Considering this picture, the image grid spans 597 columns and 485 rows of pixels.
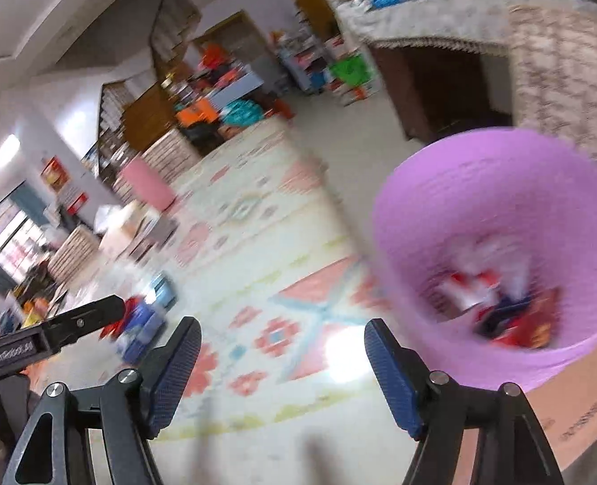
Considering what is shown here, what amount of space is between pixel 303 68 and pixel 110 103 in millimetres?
3305

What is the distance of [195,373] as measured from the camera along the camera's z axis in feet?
0.673

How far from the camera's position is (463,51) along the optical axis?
1.006 metres

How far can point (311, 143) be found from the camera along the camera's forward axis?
2.384m

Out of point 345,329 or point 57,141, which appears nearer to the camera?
point 345,329

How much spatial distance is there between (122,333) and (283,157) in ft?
1.114

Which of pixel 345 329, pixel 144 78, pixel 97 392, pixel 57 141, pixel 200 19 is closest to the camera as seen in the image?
pixel 97 392

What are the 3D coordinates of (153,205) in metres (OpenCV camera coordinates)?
(-0.339, -0.090, 0.579)

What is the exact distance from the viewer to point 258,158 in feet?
1.579

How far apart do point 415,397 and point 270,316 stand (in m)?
0.157

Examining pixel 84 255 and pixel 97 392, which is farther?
pixel 84 255

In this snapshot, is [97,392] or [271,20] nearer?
[97,392]

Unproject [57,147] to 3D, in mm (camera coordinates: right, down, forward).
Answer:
(-2611, -1078, 2000)

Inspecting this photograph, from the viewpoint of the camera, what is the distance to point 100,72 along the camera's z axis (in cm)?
336.8

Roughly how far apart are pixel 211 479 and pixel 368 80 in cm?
322.8

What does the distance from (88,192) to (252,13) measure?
12.645 feet

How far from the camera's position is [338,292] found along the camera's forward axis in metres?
0.195

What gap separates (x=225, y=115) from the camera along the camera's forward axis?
2380mm

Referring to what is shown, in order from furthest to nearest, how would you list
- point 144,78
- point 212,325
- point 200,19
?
point 144,78, point 200,19, point 212,325

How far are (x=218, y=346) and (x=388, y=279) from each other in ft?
0.494

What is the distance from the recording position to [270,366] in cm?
17.8

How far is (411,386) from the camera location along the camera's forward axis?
0.068 meters

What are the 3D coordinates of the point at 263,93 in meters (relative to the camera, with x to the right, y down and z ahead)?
(-0.367, -1.671, 2.732)
